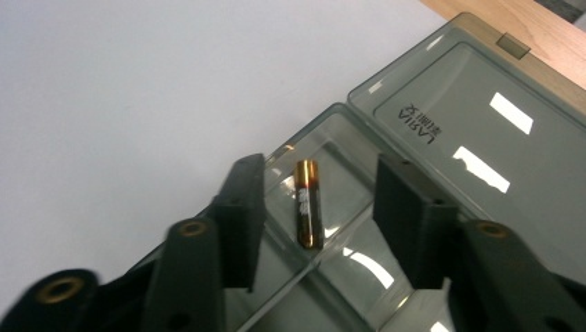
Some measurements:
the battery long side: 2 in
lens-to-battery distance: 6 in
